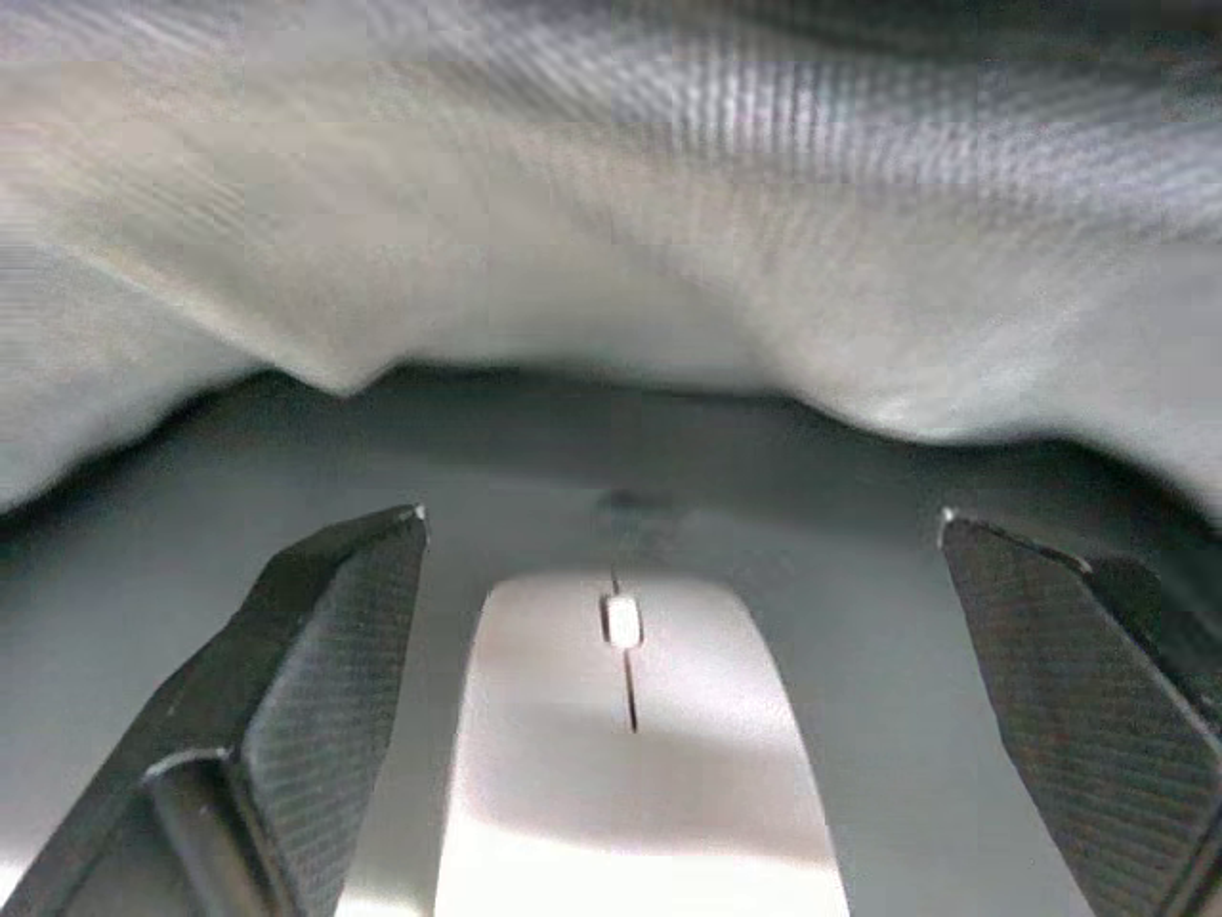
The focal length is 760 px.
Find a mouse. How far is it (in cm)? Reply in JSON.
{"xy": [634, 778], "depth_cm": 10.5}
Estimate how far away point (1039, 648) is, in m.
0.080
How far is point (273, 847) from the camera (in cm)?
6.1
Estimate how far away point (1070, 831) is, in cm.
7.5
